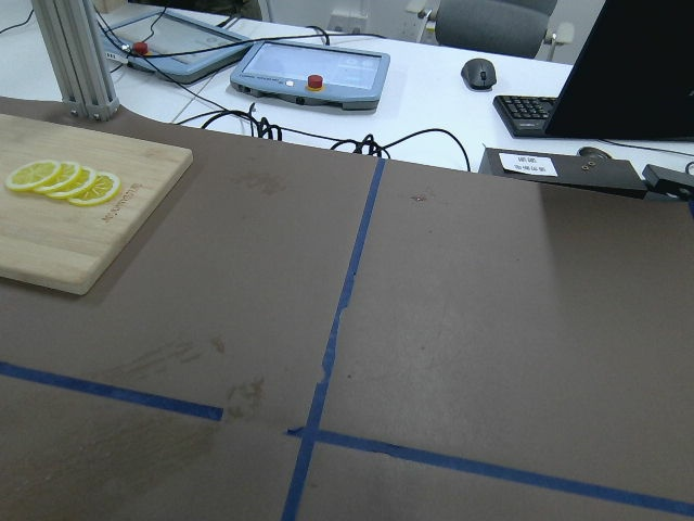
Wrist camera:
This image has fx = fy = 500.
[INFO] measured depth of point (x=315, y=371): 43 cm
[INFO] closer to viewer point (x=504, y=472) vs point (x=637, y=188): Point (x=504, y=472)
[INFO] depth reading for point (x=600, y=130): 68 cm
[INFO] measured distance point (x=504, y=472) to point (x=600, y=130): 50 cm
